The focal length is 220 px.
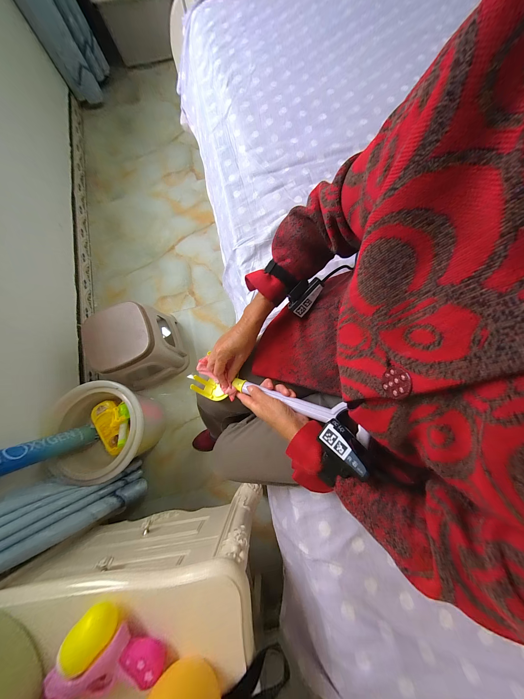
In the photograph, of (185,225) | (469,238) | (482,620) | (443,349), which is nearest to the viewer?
(469,238)

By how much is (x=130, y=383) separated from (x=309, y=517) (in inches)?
32.27

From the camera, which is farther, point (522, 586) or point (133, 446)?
point (133, 446)

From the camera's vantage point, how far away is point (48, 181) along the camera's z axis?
1.09 metres

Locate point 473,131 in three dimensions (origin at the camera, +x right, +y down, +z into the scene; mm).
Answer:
(120, -124, 126)

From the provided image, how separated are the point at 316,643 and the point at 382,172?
26.74 inches

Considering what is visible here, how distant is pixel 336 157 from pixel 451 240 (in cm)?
61.7

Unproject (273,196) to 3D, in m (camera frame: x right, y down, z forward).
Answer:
(0.029, -0.400, 0.586)

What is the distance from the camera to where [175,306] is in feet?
3.54

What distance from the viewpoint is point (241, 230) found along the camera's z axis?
578 mm

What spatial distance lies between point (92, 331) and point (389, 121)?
944 mm

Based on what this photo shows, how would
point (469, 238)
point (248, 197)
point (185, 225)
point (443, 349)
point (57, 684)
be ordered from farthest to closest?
1. point (185, 225)
2. point (248, 197)
3. point (57, 684)
4. point (443, 349)
5. point (469, 238)

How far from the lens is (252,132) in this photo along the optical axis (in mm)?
624

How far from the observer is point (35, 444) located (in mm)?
605

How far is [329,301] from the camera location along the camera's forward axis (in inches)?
14.13

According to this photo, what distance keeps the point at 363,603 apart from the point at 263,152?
988 mm

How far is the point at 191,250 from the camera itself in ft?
3.69

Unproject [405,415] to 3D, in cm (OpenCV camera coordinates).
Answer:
(14.1, 6.4, 21.8)

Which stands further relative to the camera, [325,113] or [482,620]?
[325,113]

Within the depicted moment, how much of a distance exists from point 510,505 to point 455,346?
0.12 metres

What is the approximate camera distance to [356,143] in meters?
0.59

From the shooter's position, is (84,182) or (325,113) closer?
(325,113)

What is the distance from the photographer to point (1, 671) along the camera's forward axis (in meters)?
0.29
